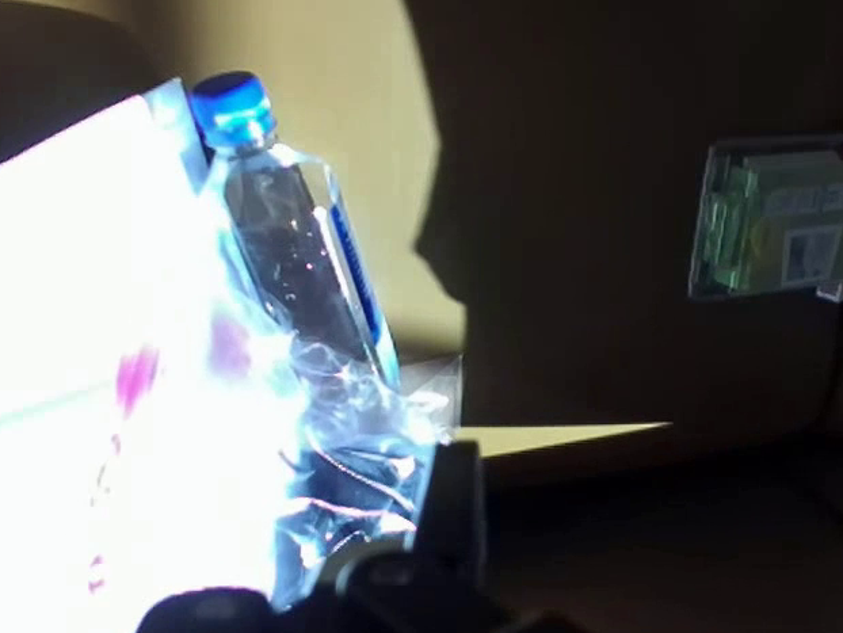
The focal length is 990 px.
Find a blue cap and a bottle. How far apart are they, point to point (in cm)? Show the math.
Blue cap: pixel (231, 103), depth ~ 40.6 cm
Bottle: pixel (267, 180), depth ~ 42.4 cm
Offset in the image plane ~ 2.9 cm
Depth offset = 42.4 - 40.6 = 1.8 cm
Straight-line distance = sqrt(offset in the image plane**2 + depth offset**2) = sqrt(2.9**2 + 1.8**2) = 3.4 cm
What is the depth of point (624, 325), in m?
0.596
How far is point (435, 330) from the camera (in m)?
0.554
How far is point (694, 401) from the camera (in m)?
0.654
